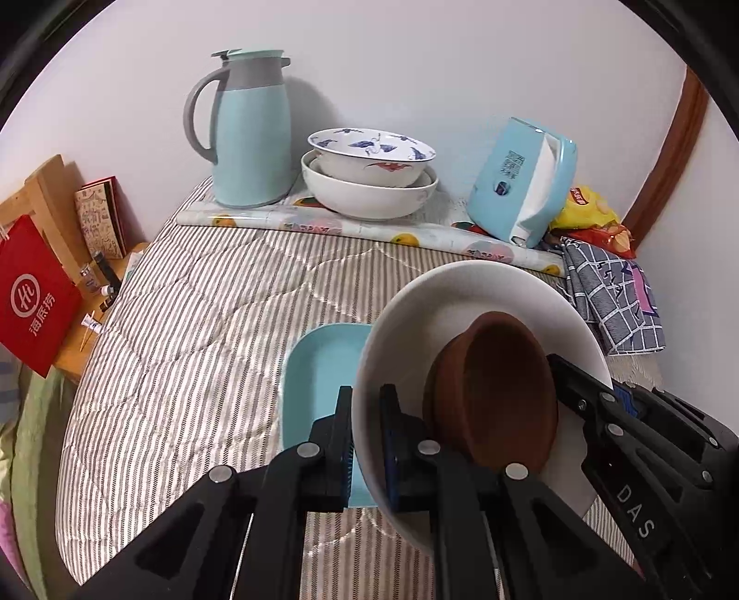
> Tell me the distance from the camera to the spot at <353, 367>. Report lengths in cm. Digits only.
23.9
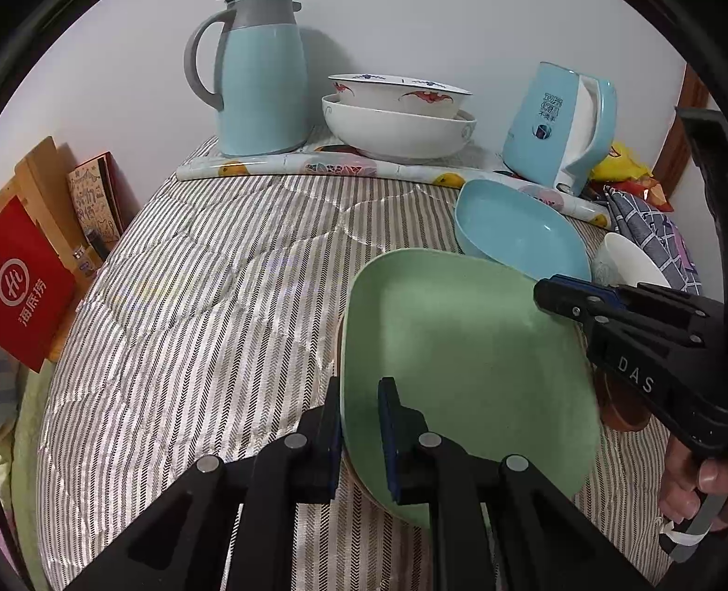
> Tell me the distance from the camera to the spot at <242, 189>. Report lengths in cm. Digits only.
28.0
